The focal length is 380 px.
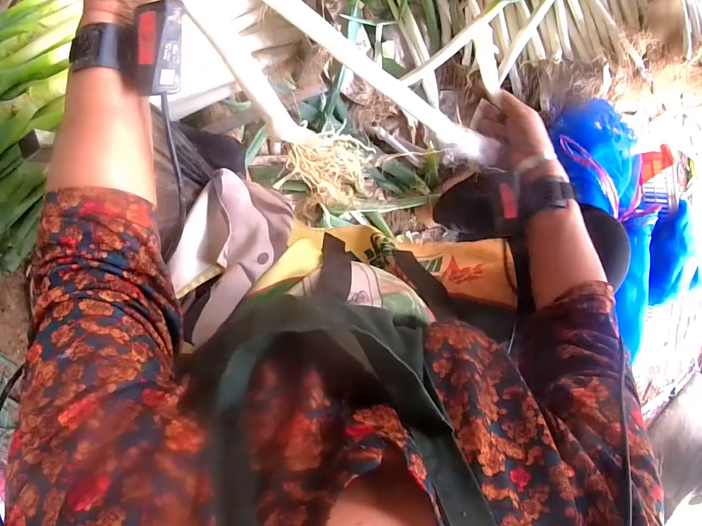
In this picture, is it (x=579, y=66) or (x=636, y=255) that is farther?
(x=636, y=255)

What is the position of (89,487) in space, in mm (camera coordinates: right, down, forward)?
(-103, 98, 111)

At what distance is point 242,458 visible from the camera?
0.17m

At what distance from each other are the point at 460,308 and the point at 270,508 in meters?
0.33

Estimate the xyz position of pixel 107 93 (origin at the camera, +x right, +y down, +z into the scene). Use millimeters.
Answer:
(-167, -118, 207)

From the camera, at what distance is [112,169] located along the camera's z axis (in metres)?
0.22

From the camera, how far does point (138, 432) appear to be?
14.9 centimetres

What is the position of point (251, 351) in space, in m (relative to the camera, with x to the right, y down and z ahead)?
(-0.057, 0.053, 0.216)

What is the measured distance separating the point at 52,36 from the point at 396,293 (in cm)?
51.2

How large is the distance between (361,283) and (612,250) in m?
0.32

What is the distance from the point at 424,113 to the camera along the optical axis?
1.201 feet

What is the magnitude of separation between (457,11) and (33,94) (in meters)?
0.82

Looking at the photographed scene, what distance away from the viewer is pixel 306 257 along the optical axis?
39.4 cm

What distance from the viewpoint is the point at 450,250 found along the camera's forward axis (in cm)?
54.0

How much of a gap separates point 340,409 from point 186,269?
19.1cm

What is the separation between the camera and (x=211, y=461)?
6.61 inches

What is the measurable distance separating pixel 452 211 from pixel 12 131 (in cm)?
71.5

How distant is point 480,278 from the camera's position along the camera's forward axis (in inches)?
17.75

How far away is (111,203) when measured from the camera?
0.725 ft
